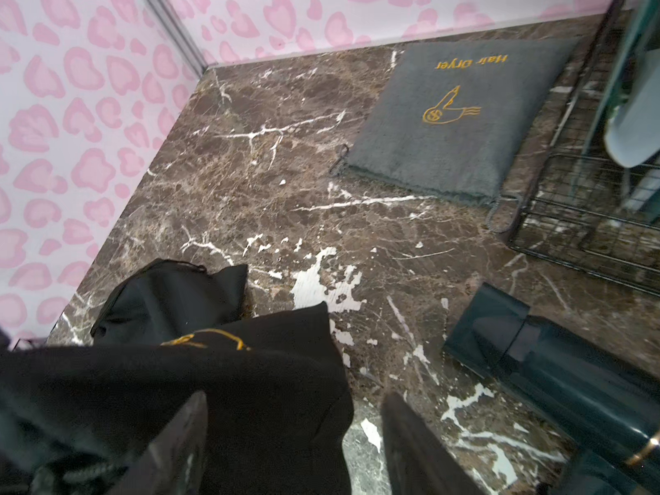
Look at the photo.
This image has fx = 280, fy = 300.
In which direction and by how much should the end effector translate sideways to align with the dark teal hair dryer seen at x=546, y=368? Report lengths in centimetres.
18.5 centimetres to the right
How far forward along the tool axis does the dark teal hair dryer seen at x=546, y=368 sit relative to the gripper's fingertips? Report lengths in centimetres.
Approximately 8.3 centimetres
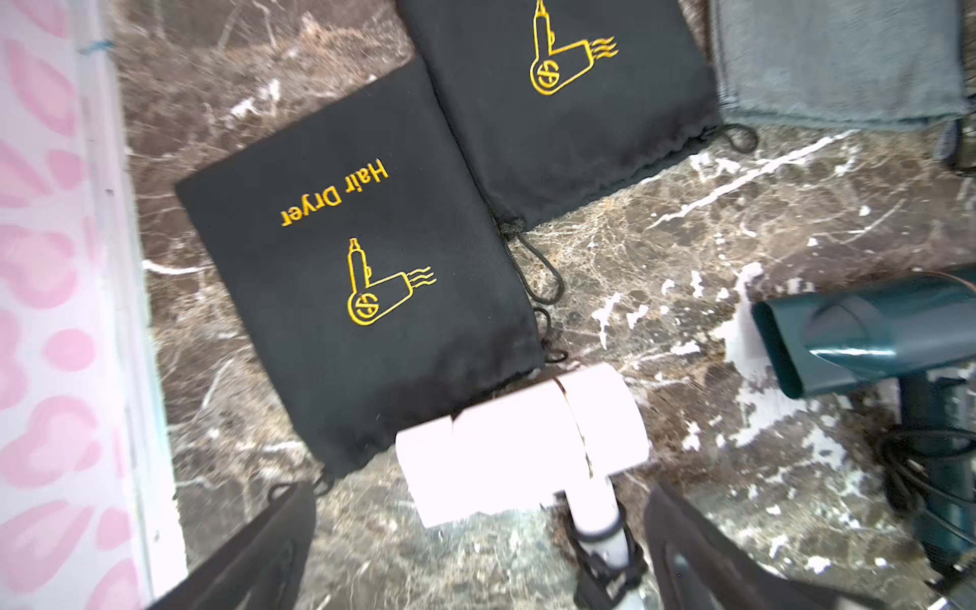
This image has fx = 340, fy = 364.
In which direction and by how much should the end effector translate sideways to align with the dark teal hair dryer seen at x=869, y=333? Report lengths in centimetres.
26.0 centimetres to the right
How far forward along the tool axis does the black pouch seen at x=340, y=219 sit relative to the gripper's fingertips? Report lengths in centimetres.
Approximately 20.6 centimetres
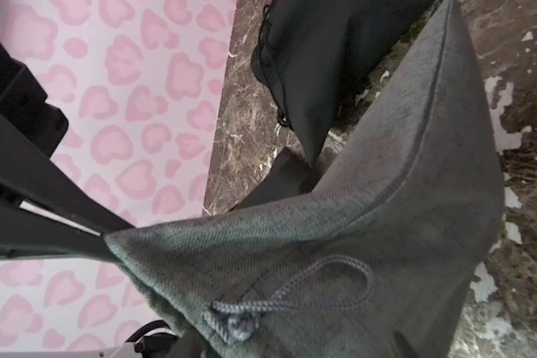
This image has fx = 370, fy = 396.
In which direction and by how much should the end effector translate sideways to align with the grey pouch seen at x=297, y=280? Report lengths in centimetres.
0.3 centimetres to the right
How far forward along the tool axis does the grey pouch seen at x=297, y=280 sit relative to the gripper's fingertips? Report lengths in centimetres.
Approximately 4.4 centimetres
